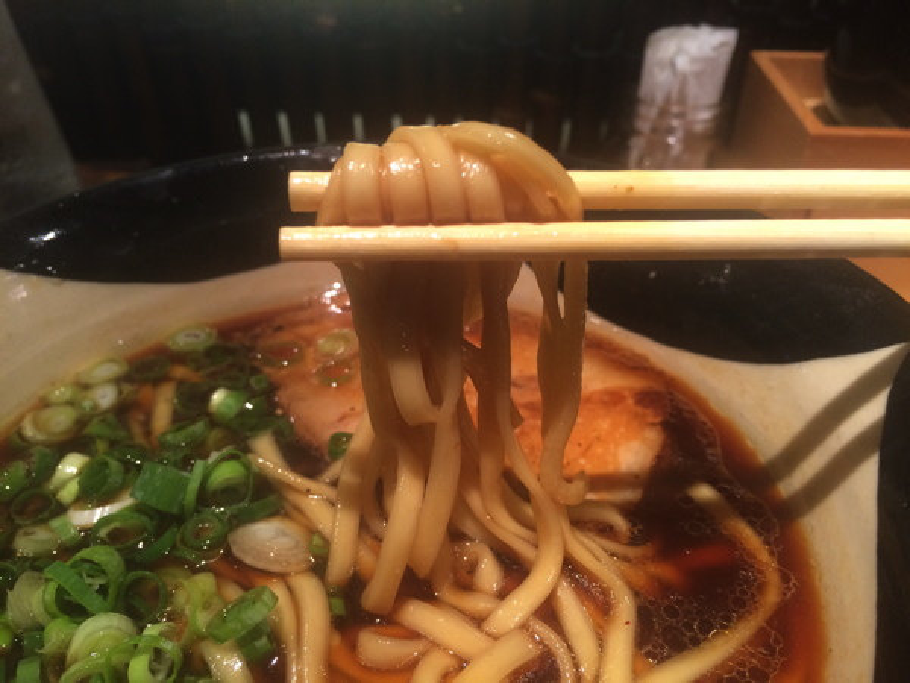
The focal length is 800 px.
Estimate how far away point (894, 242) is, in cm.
13.0
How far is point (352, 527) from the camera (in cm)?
16.5
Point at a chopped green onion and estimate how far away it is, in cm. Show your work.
Position in the image: (84, 583)
Edges: (46, 606), (122, 560)
Size in the image = sqrt((122 - 46)^2 + (606 - 560)^2) = 89 px
Actual size ≈ 1.7 cm
Depth = focal length * actual size / size in the image = 800 * 1.7 / 89 = 15.3 cm
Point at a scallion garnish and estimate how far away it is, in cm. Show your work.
Position in the image: (241, 615)
Edges: (210, 636), (272, 592)
Size in the image = sqrt((272 - 210)^2 + (636 - 592)^2) = 76 px
Actual size ≈ 1.4 cm
Depth = focal length * actual size / size in the image = 800 * 1.4 / 76 = 14.7 cm
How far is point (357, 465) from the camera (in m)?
0.164
